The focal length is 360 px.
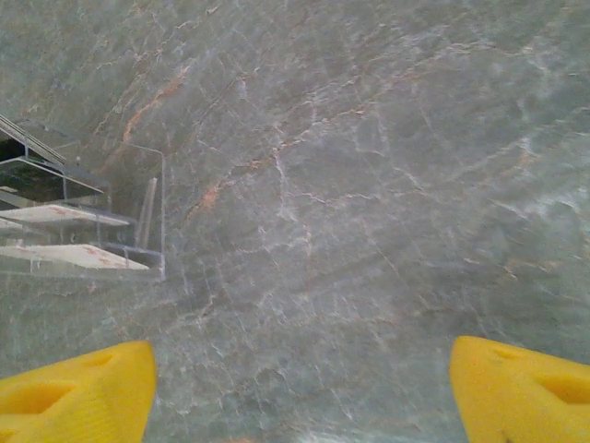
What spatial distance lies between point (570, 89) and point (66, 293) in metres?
0.413

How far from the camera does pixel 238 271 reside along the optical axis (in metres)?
0.247

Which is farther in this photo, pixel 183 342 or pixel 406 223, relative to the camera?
pixel 183 342

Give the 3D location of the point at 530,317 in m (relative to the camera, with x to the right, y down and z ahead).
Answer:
(0.107, 0.046, 0.165)

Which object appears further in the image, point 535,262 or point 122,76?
point 122,76

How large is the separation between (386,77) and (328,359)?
16.6cm

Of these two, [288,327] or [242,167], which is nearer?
[288,327]

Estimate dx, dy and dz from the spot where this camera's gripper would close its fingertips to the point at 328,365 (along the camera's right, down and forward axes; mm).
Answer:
(17, 52, 119)

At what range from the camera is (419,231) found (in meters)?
0.190

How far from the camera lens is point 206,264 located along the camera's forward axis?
0.855 ft

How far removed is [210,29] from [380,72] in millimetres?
143

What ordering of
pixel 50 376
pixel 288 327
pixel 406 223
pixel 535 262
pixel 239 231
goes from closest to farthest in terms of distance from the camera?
1. pixel 50 376
2. pixel 535 262
3. pixel 406 223
4. pixel 288 327
5. pixel 239 231

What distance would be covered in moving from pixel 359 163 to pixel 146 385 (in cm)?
15.8

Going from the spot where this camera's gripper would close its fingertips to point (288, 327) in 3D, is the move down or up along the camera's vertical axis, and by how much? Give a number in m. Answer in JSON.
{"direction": "down", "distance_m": 0.033}

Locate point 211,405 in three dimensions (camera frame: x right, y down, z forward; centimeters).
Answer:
(-6.2, 13.2, 25.3)

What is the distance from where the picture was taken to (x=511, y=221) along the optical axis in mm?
170

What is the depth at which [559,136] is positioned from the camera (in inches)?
6.42

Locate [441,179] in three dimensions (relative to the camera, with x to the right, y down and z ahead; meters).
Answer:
(0.074, -0.020, 0.187)

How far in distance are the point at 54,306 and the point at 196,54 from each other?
279mm

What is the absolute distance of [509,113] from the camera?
173 mm

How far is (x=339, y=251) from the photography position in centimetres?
21.2

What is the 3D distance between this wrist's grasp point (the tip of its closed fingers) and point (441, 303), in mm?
116

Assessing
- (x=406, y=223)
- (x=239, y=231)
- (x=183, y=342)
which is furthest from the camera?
(x=183, y=342)

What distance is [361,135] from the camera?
209mm

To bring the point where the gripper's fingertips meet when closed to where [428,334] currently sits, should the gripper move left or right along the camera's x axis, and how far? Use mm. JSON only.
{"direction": "right", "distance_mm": 67}

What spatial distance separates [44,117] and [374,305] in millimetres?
392

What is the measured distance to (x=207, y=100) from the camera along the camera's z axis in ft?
0.877
